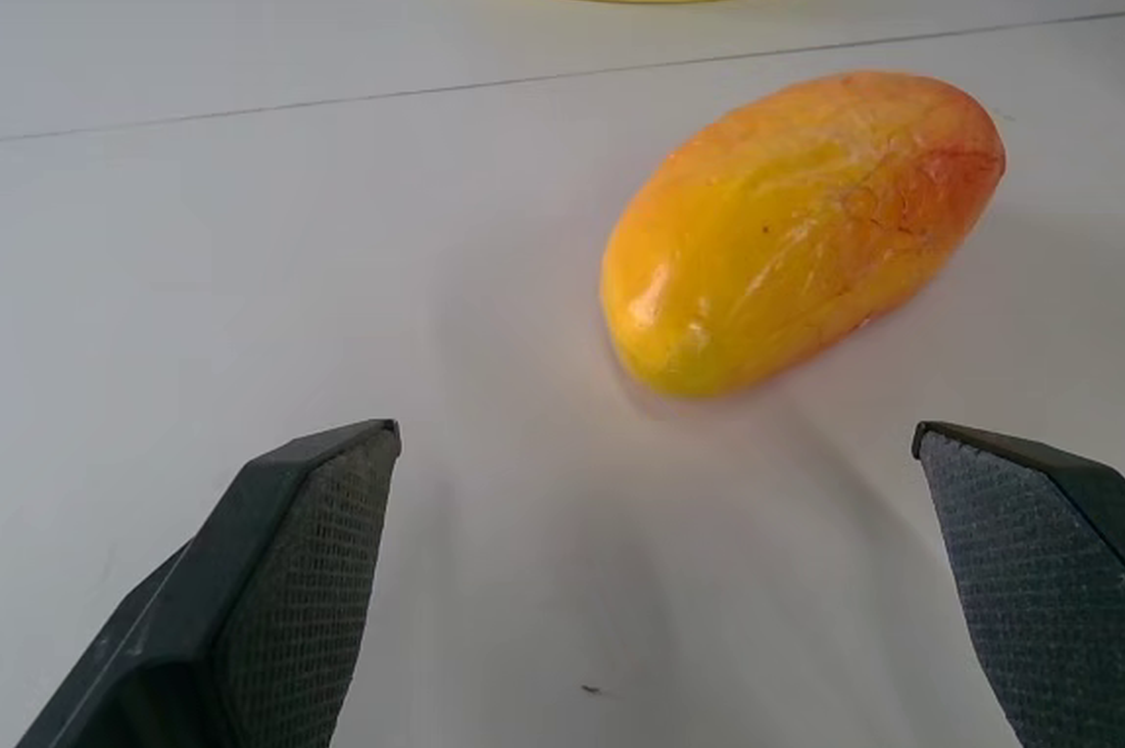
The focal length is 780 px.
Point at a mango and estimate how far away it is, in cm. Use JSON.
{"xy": [806, 230], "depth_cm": 13.4}
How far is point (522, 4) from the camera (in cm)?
29.1
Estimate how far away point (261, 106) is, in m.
0.23
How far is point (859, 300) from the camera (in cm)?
14.6
